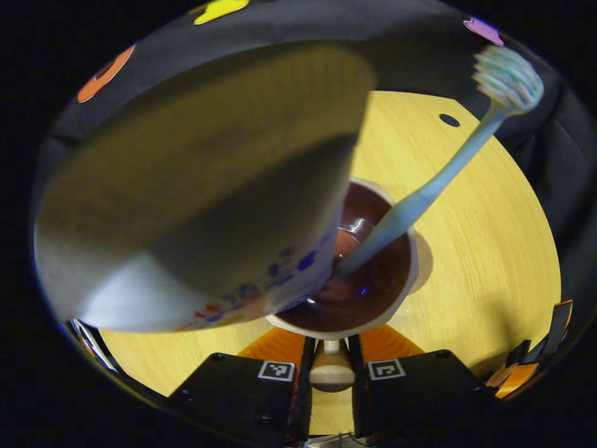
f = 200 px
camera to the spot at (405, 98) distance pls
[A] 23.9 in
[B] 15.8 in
[B] 15.8 in

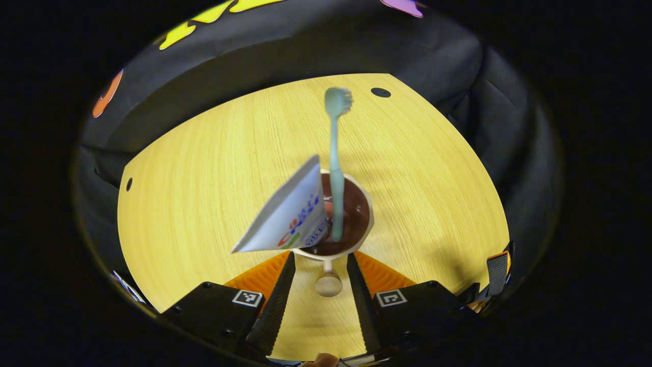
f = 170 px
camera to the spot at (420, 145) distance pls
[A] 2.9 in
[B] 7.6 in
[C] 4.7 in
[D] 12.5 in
[D] 12.5 in

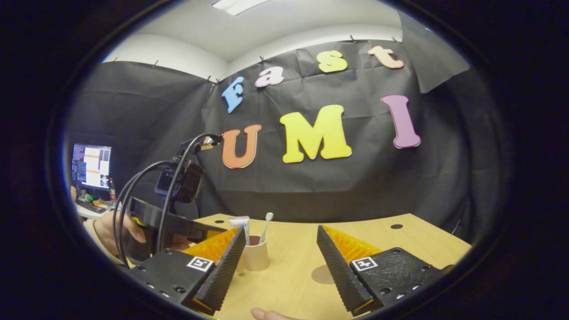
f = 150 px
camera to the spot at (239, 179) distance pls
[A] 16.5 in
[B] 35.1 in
[B] 35.1 in

